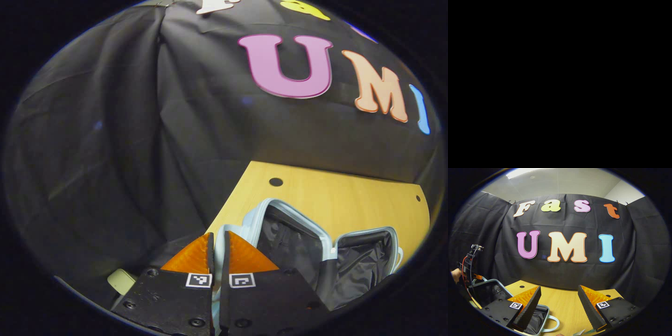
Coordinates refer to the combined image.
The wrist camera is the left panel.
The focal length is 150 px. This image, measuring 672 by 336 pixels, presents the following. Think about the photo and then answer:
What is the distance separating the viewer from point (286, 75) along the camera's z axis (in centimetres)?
37.7

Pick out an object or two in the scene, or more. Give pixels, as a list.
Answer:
- handle (218, 236)
- lid (286, 231)

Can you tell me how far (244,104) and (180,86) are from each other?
289 millimetres

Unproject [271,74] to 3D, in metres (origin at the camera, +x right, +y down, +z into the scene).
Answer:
(0.163, -0.365, 0.397)

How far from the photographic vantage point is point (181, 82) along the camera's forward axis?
0.520m

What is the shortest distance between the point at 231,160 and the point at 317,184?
41.4cm

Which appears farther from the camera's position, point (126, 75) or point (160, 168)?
point (160, 168)

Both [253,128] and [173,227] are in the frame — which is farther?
[173,227]

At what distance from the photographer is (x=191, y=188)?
0.782 metres

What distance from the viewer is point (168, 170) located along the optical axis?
66.2cm

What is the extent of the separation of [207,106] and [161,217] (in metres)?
0.631

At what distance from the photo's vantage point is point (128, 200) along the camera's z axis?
495mm

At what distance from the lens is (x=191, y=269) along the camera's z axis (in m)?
0.071

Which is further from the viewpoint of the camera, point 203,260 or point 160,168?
point 160,168

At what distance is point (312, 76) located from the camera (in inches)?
13.21

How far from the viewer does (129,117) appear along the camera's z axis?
0.438 meters

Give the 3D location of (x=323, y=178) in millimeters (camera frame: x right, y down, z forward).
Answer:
(399, 47, 502)

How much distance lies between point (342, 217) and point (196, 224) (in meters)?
0.753
